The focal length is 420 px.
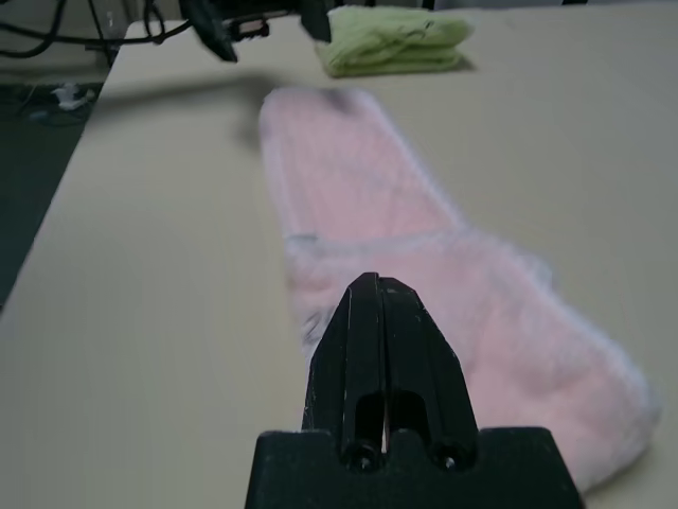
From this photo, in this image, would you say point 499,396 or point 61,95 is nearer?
point 499,396

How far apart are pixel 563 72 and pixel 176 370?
22.32 inches

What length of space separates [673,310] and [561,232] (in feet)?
0.25

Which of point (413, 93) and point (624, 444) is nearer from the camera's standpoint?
point (624, 444)

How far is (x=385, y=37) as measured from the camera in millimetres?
478

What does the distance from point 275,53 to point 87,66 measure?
7.164 ft

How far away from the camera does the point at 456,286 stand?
20.9 cm

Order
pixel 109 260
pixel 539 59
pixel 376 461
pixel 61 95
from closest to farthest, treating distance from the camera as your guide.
pixel 376 461 < pixel 109 260 < pixel 539 59 < pixel 61 95

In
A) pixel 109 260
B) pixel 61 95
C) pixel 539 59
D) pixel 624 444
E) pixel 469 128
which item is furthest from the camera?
pixel 61 95

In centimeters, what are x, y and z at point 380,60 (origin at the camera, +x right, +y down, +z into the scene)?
(5.7, -22.7, 48.9)

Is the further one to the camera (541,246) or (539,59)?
(539,59)

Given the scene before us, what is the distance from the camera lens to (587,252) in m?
0.27

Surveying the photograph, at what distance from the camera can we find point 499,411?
160mm

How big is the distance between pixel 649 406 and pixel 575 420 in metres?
0.03

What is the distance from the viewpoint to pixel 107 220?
10.65 inches

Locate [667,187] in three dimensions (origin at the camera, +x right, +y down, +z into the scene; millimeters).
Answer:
(269, -54, 330)

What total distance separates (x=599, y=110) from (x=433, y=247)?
346 millimetres

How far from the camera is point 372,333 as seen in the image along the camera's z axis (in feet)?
0.31

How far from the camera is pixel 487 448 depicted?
0.06 meters

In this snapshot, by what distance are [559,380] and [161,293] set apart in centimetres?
19.7

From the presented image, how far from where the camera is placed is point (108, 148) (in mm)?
338

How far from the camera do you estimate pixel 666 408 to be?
0.620 feet

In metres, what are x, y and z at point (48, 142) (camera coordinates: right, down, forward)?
(-1.254, -0.490, 1.814)
